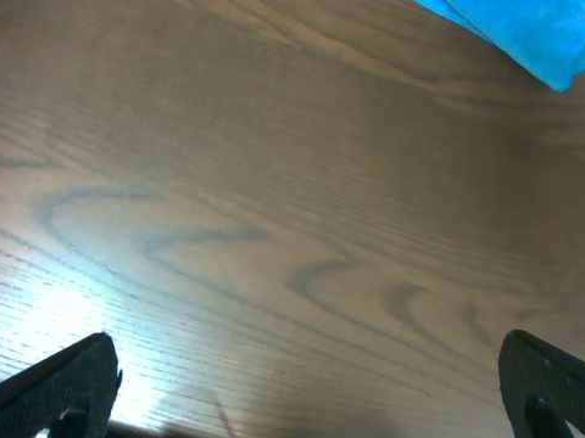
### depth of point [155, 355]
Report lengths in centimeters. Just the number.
35.5

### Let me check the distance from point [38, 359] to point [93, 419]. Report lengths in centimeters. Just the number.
32.4

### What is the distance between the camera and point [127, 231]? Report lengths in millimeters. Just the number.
357

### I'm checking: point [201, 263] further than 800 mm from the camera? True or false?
False

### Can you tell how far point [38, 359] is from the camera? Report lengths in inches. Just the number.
13.6

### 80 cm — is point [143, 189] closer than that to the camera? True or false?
True

